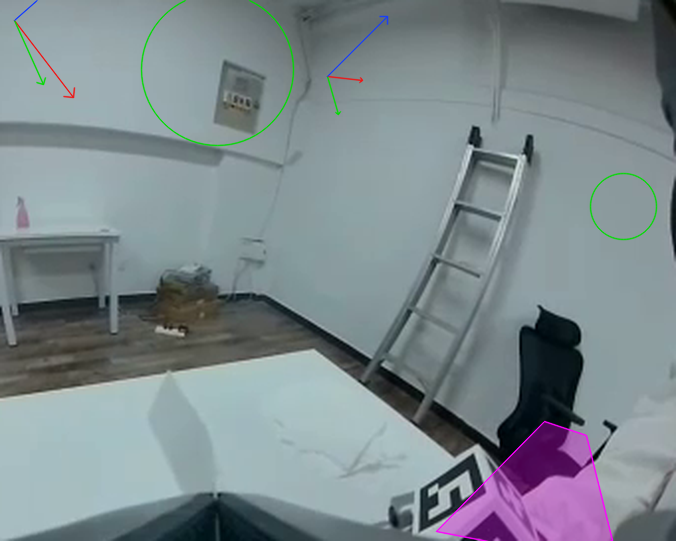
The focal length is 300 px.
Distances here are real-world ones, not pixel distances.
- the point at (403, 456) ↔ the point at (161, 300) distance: 2.003 meters
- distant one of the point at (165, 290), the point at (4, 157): The point at (165, 290)
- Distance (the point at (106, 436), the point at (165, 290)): 1.894 meters
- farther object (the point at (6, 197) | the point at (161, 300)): The point at (161, 300)
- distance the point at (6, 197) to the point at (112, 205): 0.696 meters
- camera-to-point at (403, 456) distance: 0.431 meters
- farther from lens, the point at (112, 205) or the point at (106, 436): The point at (112, 205)
